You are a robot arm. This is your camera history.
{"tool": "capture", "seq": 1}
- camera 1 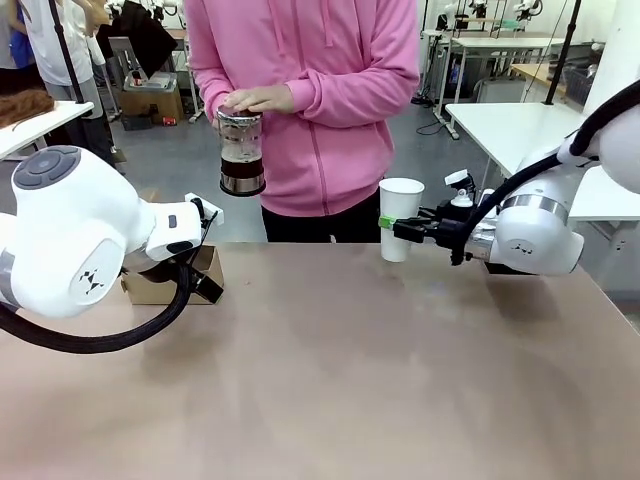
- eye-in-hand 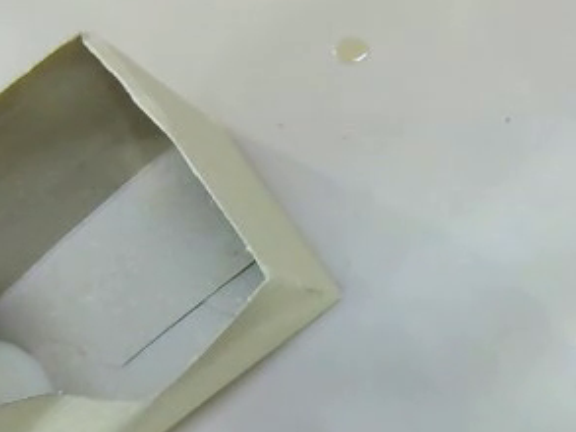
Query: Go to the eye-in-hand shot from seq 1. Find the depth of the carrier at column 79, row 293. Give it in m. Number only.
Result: 0.271
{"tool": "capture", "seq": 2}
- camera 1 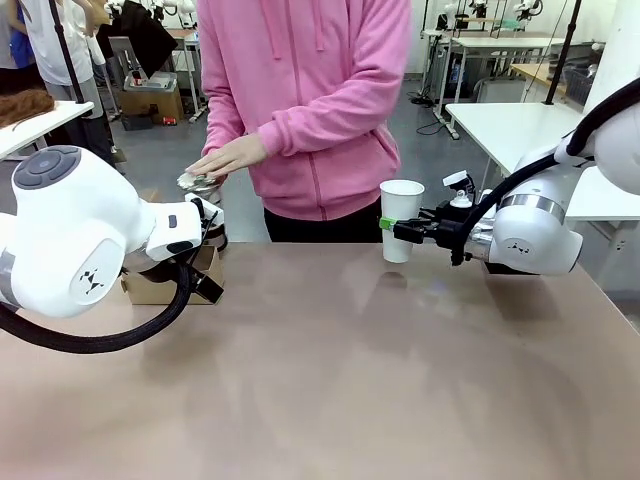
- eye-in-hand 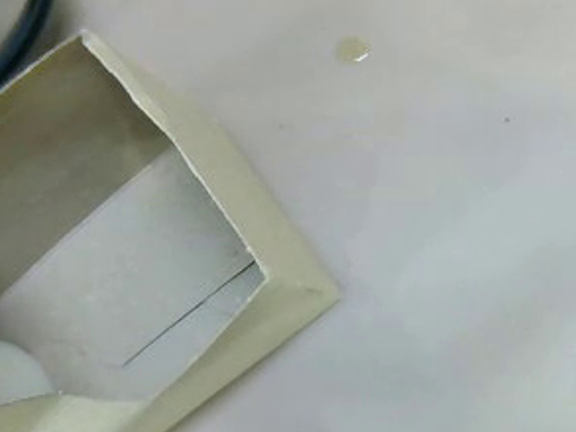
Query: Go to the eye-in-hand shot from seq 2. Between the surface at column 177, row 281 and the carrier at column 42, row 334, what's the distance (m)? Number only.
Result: 0.063
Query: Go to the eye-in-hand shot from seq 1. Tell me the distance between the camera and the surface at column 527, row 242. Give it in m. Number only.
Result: 0.232
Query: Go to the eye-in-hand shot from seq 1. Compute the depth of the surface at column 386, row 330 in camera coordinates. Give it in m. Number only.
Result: 0.239
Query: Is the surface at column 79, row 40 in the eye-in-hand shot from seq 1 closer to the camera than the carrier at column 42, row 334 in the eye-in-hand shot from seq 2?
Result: yes
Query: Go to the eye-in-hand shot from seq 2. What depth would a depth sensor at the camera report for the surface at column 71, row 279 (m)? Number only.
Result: 0.273
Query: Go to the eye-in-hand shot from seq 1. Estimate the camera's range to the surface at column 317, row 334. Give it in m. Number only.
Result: 0.245
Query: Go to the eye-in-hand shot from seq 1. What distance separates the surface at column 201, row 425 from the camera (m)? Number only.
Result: 0.249
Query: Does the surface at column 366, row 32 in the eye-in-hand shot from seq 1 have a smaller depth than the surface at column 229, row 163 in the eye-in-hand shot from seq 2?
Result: no
